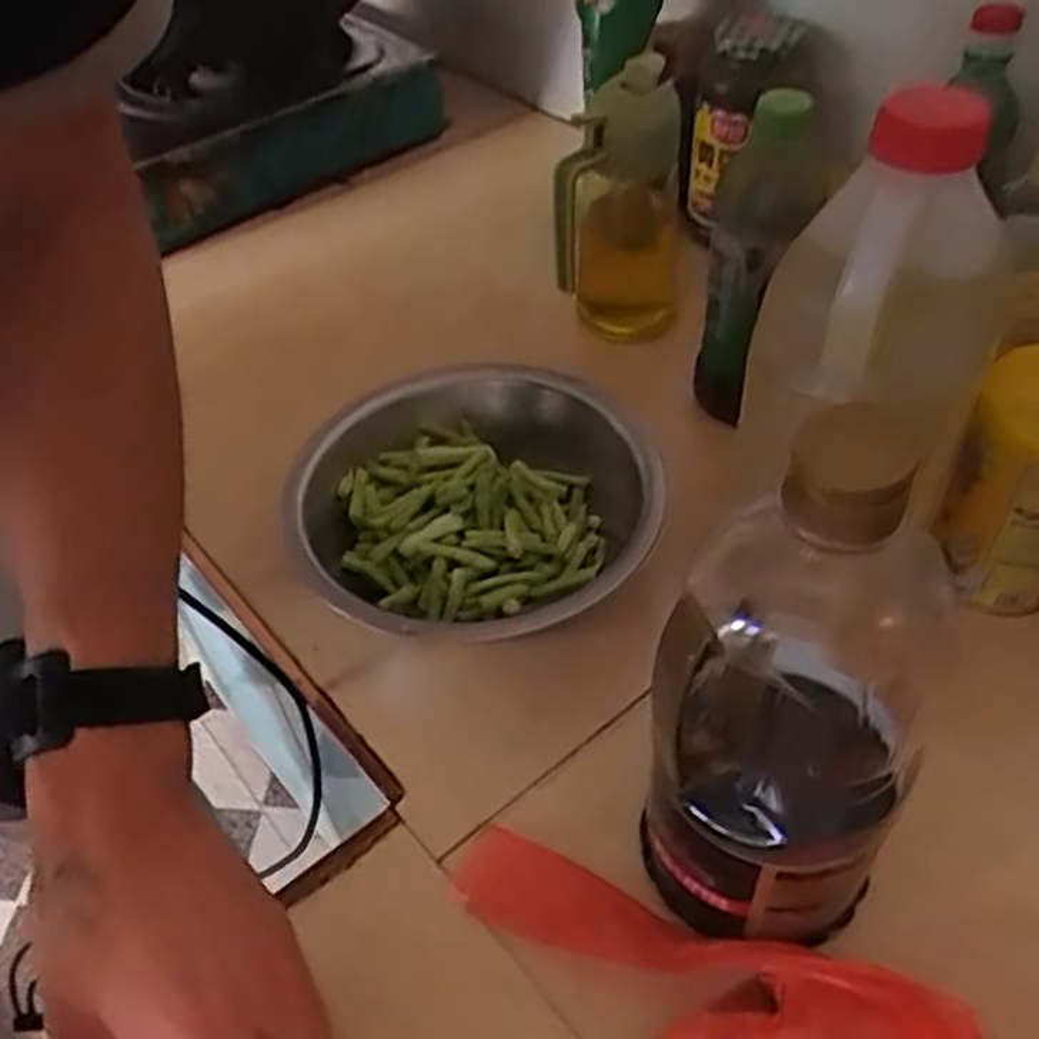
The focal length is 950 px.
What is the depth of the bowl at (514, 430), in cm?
55.8
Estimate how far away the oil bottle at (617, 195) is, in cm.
68.9
